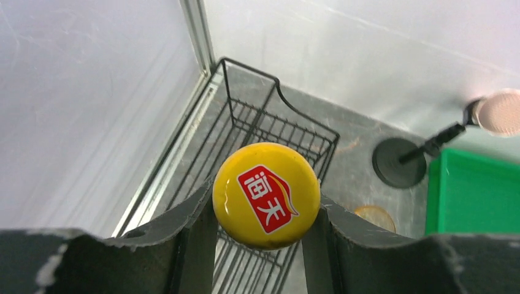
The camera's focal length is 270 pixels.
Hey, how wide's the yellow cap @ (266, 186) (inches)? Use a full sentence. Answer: Width-wise, the yellow cap @ (266, 186) comes in at 1.4 in.
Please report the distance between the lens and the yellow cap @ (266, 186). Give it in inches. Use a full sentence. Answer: Looking through the camera, the yellow cap @ (266, 186) is about 3.2 in away.
